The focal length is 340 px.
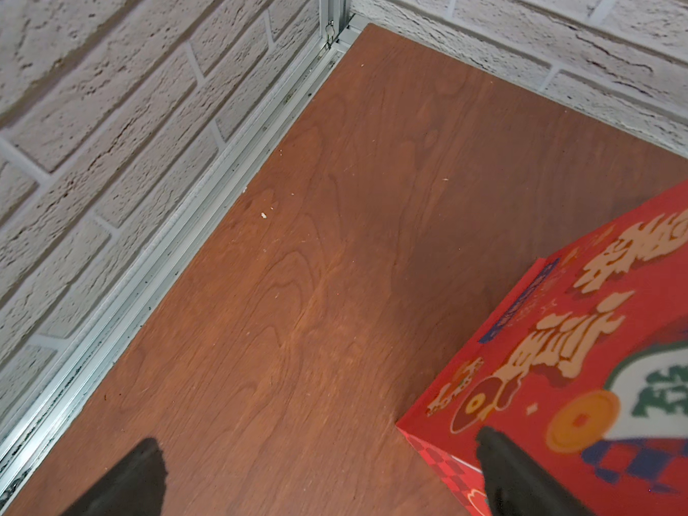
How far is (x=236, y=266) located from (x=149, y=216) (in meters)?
0.116

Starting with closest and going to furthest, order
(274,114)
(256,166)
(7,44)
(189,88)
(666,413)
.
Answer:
(666,413) < (7,44) < (189,88) < (256,166) < (274,114)

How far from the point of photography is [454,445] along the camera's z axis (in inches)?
7.28

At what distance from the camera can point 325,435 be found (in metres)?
0.300

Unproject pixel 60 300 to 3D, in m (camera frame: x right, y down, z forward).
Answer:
(-0.267, 0.037, 0.309)

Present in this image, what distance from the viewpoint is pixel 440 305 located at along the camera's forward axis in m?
0.340

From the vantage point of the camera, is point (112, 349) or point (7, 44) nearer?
point (7, 44)

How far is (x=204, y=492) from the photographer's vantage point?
283 mm

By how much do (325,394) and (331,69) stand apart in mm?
380

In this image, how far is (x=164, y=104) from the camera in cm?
30.8

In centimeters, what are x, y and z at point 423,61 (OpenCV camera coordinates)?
(10.0, -23.5, 43.8)

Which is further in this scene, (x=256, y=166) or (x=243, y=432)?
(x=256, y=166)

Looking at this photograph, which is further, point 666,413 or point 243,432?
point 243,432

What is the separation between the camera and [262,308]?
1.089 ft

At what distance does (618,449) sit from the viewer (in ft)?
0.331

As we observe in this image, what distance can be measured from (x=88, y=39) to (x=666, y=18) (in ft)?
1.628

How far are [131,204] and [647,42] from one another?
1.771 ft

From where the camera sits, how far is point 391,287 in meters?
0.343

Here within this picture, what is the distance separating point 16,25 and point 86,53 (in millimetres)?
43

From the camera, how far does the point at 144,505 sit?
8.3cm

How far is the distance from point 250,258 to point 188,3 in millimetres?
217

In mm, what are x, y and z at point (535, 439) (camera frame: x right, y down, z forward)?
(70, 62, 132)

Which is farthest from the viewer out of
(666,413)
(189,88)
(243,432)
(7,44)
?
(189,88)
